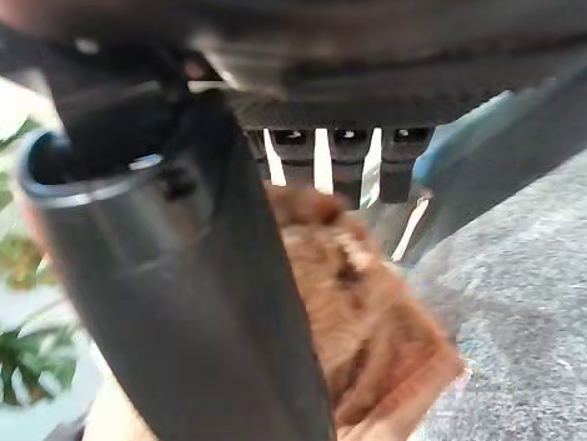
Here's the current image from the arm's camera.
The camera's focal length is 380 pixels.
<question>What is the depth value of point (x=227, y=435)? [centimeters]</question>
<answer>7.6 centimeters</answer>
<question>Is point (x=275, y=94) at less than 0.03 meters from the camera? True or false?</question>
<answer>False</answer>
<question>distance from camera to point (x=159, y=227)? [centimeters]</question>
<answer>5.2 centimeters</answer>
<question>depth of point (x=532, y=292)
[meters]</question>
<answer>0.477 meters</answer>
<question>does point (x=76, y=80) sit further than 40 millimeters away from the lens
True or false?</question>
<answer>True</answer>
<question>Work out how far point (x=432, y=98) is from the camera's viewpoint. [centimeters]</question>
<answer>7.0 centimeters</answer>
